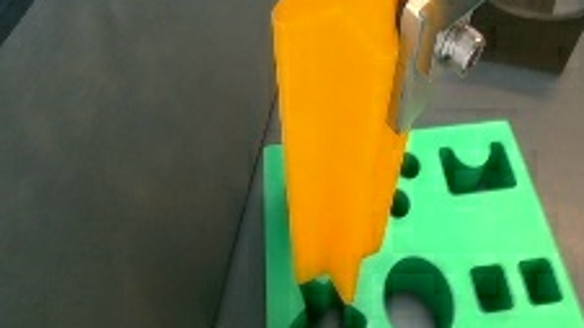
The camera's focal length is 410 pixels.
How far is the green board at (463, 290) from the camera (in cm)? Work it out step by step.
Real size ≈ 23.0 cm
Edges: (267, 290), (572, 290)
Apparent size = 572 - 267 = 305 px
Distance from the camera = focal length · real size / apparent size = 410 · 23.0 / 305 = 30.9 cm
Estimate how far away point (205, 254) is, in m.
0.34
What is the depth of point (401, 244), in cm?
32.1
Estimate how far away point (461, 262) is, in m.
0.31
